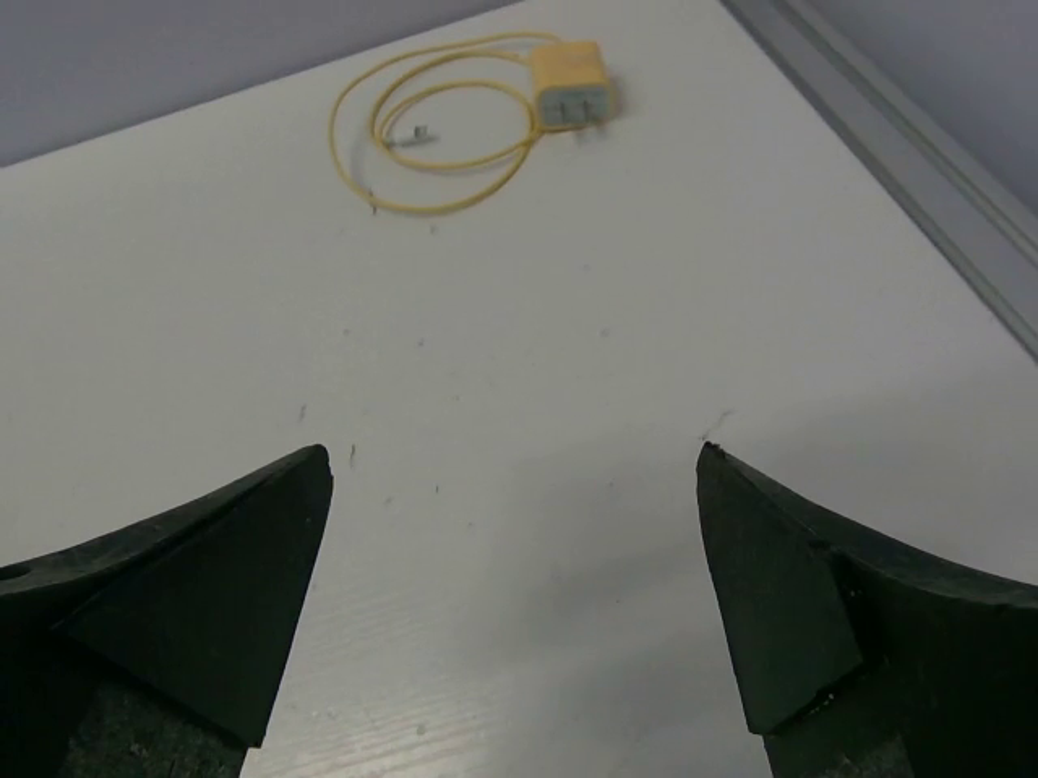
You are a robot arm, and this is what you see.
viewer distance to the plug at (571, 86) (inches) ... 13.4
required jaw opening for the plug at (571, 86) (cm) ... 4.2
